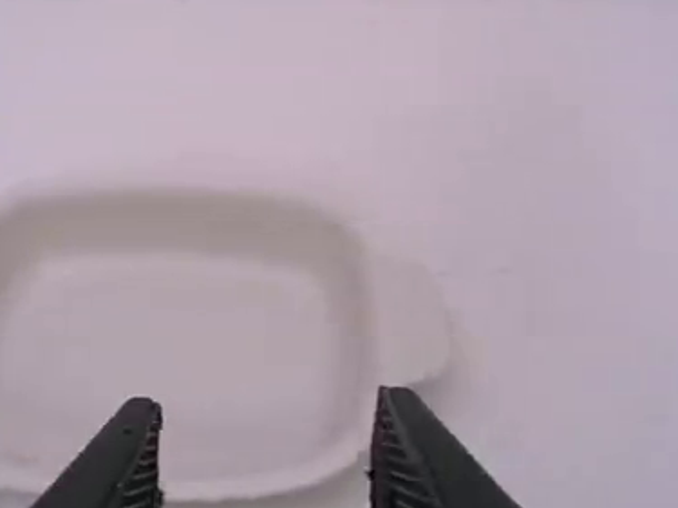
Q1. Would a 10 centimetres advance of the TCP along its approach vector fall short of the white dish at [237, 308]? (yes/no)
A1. Yes.

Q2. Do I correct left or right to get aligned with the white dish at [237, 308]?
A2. Left.

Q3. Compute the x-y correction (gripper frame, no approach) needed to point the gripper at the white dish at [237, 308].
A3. Left: 1.5 centimetres / down: 12.8 centimetres.

